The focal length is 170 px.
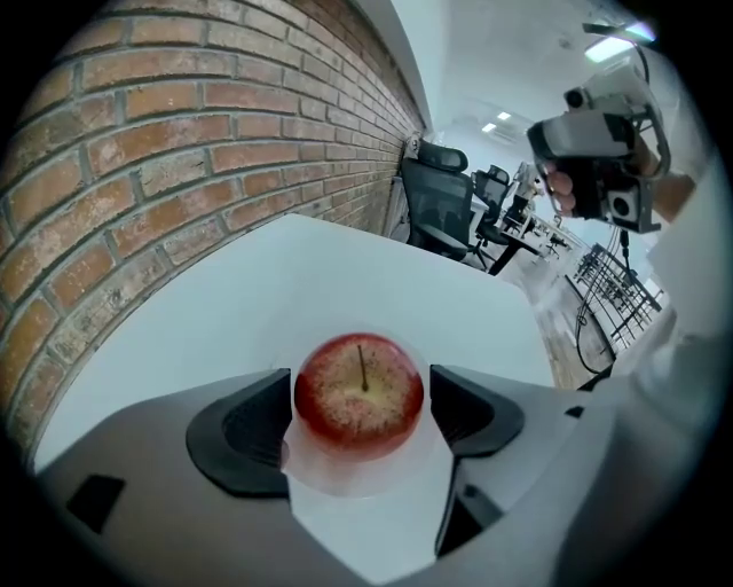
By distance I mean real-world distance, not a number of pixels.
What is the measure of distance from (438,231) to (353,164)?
0.430 m

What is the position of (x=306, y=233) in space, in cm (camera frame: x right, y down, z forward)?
(-12.0, -11.6, 33.6)

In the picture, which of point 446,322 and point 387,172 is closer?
point 446,322

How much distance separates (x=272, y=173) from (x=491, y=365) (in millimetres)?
514

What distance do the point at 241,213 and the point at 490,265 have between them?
229.6 cm

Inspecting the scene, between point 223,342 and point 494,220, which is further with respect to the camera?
point 494,220

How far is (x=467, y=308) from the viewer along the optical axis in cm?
23.4

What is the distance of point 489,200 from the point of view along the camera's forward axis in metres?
1.815

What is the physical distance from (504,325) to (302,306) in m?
0.291

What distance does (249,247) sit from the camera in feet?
0.913

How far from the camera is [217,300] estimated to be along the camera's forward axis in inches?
7.38

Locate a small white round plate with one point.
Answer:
[344, 492]

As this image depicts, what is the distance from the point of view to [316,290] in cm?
22.6

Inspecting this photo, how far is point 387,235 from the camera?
1.571 meters

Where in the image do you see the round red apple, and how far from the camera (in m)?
(359, 377), 0.064 m

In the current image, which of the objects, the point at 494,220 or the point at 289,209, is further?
the point at 494,220

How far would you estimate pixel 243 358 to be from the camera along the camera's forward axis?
0.147 meters

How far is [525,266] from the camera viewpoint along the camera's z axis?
205.5 cm

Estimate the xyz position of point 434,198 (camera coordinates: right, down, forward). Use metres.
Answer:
(0.374, -0.487, 0.828)
